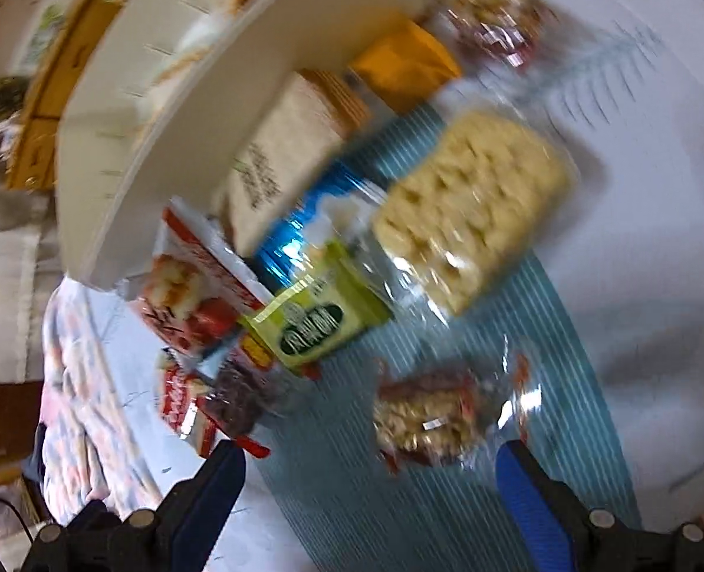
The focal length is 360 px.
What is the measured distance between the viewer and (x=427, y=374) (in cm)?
17.4

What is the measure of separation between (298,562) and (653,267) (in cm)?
30.9

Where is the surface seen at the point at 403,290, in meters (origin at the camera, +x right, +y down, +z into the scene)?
(0.025, 0.002, 0.180)

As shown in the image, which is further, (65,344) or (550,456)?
(65,344)

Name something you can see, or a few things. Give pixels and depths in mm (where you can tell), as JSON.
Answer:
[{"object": "clear nut packet", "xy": [428, 417]}, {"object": "striped teal mat", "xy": [487, 499], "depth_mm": 156}]

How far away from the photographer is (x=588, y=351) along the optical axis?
136 mm

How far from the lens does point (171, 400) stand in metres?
0.267

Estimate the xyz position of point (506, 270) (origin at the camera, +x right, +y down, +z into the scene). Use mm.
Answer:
(70, -9, 156)

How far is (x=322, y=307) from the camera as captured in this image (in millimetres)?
177

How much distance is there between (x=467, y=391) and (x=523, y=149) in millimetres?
105

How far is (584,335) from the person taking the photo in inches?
5.39

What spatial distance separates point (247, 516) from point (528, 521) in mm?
255

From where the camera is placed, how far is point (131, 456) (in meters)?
0.565

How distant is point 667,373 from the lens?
0.376 feet

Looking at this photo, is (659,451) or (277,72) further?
(277,72)

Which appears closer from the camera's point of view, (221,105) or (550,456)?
(550,456)

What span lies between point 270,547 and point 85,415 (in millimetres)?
806

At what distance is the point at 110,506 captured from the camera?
728 mm
